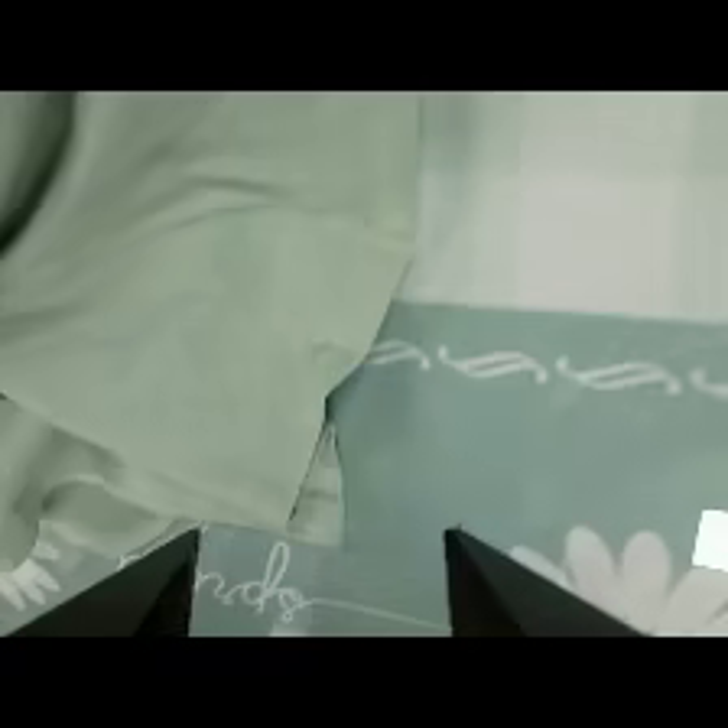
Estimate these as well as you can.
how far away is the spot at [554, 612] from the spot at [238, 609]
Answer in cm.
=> 20.7 cm
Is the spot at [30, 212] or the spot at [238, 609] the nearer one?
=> The spot at [30, 212]
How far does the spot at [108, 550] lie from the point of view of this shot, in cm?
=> 34.4 cm
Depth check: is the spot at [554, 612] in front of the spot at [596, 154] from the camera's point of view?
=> Yes
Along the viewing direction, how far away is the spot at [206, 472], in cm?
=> 29.8 cm
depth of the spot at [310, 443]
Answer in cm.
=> 27.3 cm
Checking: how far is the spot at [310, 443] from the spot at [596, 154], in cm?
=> 13.4 cm
